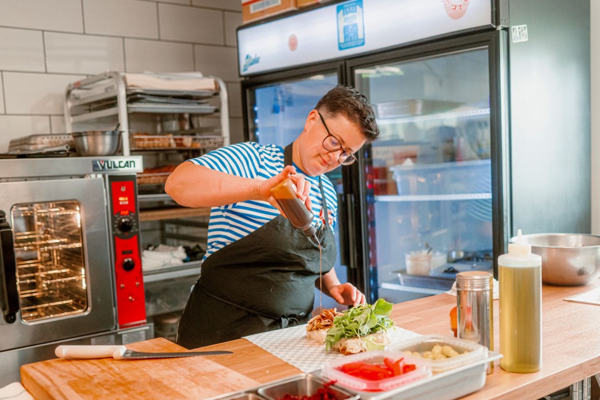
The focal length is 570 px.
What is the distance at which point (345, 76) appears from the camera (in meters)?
3.09

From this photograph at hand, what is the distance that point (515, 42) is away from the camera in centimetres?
246

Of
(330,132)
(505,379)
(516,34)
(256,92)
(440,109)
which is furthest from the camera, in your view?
(256,92)

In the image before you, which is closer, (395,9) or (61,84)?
(395,9)

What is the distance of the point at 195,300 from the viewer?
7.18 ft

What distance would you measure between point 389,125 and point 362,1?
31.3 inches

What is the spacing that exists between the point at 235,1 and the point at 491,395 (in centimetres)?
380

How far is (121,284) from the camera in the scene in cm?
276

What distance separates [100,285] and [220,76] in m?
2.10

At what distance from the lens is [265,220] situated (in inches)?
82.0

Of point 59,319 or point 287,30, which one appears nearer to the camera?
point 59,319

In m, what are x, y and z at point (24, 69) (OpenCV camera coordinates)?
(-1.66, -0.78, 3.41)

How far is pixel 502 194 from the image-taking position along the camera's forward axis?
97.3 inches

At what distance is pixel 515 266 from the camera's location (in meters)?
1.29

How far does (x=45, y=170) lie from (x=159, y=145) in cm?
87

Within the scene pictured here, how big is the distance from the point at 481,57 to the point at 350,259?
1311mm

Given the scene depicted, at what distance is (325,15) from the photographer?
3127 millimetres

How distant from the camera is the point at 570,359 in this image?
1411 millimetres

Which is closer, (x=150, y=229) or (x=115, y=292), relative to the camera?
(x=115, y=292)

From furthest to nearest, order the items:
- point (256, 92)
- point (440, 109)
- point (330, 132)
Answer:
point (256, 92), point (440, 109), point (330, 132)

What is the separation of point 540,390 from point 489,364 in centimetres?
12

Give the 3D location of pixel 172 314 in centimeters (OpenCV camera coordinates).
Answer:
(-78, 71, 349)

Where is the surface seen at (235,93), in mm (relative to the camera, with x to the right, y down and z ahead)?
(-491, -817, 4340)
